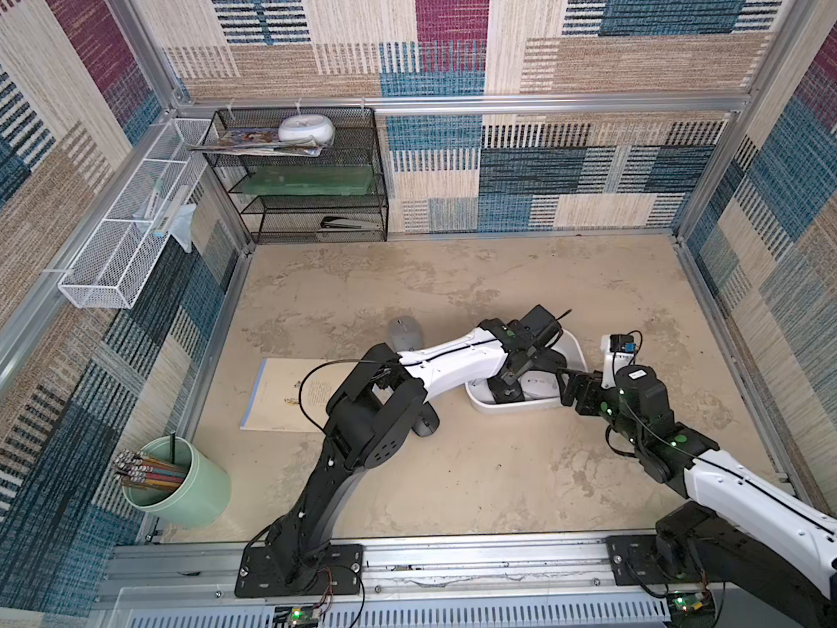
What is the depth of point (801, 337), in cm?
86.6
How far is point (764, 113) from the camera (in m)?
0.95
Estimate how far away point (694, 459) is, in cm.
59.6
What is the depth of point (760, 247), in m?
0.97
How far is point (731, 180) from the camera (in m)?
1.06
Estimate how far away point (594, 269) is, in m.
1.16
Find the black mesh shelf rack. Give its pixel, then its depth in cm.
(301, 174), 109.0 cm
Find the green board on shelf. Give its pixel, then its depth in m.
(305, 180), 0.986 m
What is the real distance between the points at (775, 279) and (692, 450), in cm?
52.2
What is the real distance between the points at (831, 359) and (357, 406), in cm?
81.2
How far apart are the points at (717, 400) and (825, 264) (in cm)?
32.3
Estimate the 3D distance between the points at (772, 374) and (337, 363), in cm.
91.1
